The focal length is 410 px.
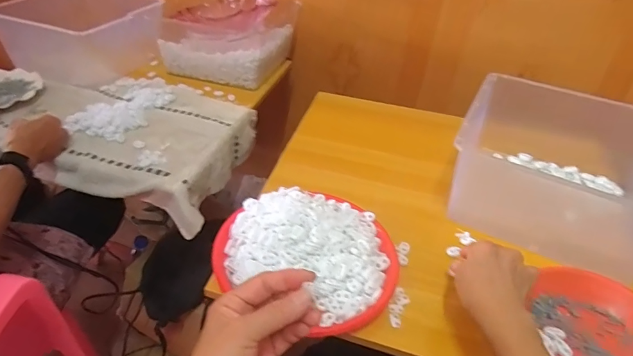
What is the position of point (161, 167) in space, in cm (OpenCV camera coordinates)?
(-26.9, -1.9, 68.9)

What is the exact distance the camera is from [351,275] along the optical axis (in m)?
0.525

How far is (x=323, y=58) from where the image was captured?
1108 mm

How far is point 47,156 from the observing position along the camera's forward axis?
2.173 ft

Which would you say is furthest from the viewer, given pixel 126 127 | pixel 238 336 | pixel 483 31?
pixel 483 31

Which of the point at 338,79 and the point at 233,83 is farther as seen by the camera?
the point at 338,79

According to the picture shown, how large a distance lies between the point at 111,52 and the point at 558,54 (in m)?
0.979

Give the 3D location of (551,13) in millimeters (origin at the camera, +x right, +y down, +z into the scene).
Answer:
(500, -353, 912)

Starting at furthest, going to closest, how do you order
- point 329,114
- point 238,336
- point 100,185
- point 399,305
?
point 329,114, point 100,185, point 399,305, point 238,336

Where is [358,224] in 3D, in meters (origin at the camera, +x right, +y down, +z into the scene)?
(0.058, 0.067, 0.593)

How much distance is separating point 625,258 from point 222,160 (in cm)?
65.0

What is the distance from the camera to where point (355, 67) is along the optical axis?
1.103m

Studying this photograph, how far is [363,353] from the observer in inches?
24.86

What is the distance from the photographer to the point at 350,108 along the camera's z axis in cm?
87.3

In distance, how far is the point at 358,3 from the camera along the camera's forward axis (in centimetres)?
102.2

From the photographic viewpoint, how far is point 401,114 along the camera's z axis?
865 millimetres

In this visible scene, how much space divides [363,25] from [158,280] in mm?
777

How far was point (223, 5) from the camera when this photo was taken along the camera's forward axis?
1.021m

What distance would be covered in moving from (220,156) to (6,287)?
38.9 cm

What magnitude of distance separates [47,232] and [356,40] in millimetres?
825

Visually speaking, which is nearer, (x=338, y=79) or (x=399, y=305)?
(x=399, y=305)

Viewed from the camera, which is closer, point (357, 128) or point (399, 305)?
point (399, 305)

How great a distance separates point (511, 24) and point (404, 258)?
2.176 feet
